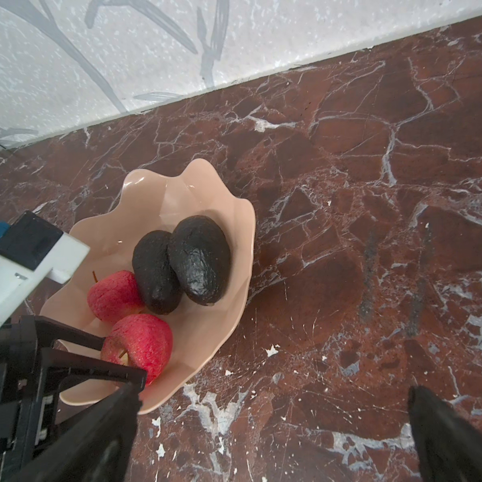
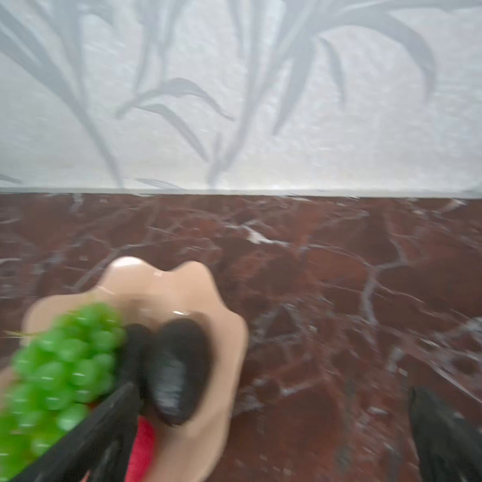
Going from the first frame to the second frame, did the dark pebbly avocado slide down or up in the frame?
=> down
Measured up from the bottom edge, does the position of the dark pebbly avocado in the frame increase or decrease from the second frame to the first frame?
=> increase
